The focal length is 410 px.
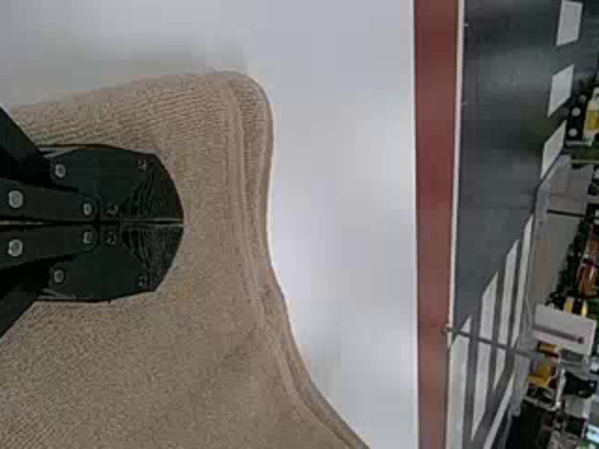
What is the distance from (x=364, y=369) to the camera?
472 mm

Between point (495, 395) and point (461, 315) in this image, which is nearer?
point (461, 315)

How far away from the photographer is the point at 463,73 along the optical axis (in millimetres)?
2796

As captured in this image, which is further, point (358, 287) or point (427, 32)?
point (427, 32)

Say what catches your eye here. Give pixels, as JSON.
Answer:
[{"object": "towel", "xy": [137, 365]}]

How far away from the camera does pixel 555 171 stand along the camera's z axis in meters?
6.599

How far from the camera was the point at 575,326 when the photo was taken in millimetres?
6520

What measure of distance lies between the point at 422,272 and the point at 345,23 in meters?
2.659

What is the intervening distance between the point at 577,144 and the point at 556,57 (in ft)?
8.633

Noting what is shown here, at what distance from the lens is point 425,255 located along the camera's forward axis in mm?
2823

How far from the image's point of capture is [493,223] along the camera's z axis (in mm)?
4199

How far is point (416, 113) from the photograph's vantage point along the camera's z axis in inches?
91.33

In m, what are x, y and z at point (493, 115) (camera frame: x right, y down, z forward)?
(1.762, -0.996, 3.581)

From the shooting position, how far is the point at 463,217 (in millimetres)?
3358

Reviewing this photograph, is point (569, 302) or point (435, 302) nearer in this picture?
point (435, 302)

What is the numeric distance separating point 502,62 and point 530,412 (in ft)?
24.082

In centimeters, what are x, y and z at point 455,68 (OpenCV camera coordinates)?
(106.0, -105.9, 268.0)

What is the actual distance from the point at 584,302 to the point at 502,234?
17.479 ft
